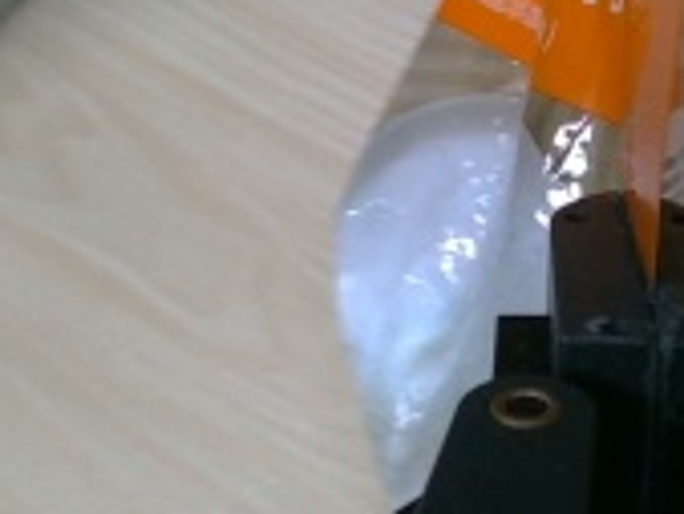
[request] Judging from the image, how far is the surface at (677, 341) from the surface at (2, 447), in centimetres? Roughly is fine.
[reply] 24
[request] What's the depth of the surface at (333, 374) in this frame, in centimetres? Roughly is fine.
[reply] 24
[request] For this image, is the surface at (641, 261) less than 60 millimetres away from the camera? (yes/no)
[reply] no
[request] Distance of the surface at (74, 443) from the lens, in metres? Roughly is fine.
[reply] 0.27
